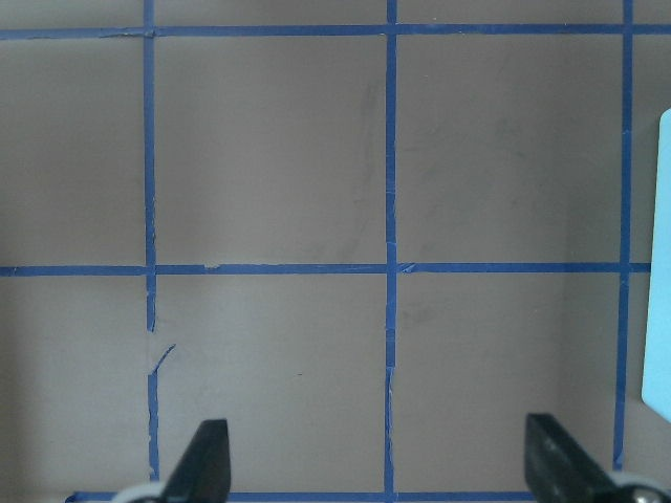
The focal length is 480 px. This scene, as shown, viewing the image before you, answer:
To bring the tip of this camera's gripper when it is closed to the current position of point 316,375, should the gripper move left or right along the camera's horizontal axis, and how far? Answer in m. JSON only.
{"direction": "left", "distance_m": 0.038}

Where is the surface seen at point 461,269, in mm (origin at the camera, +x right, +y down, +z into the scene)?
(123, 22, 498)

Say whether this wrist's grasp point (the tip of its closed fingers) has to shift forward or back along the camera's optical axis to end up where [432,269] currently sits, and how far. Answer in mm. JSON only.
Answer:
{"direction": "forward", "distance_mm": 339}

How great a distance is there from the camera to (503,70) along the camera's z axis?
1.596 ft

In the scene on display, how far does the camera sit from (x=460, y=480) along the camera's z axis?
51.0 cm

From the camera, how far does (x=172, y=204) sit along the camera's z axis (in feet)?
1.622

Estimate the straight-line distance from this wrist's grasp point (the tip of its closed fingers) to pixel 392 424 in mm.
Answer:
372

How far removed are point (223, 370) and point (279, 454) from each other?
0.349 feet

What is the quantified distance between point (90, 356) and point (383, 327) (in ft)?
1.004

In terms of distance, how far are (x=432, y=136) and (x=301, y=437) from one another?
0.340 meters

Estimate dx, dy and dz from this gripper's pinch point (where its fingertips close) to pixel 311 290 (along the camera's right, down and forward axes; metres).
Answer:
(-0.042, -0.016, 0.340)

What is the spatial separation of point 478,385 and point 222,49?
0.431 metres

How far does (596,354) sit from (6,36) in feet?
2.247

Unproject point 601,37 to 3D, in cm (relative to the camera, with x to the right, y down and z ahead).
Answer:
(26.0, -21.2, 48.4)

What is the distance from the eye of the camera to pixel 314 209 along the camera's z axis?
1.624ft

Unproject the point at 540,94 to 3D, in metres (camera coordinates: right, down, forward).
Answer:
(0.200, -0.155, 0.488)

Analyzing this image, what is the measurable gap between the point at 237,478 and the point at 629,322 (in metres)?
0.441

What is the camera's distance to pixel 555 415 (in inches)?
19.93

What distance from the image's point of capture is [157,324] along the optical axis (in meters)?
0.502

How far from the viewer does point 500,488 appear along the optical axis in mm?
510

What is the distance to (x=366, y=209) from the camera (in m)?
0.495

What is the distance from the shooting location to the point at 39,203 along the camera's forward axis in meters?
0.495
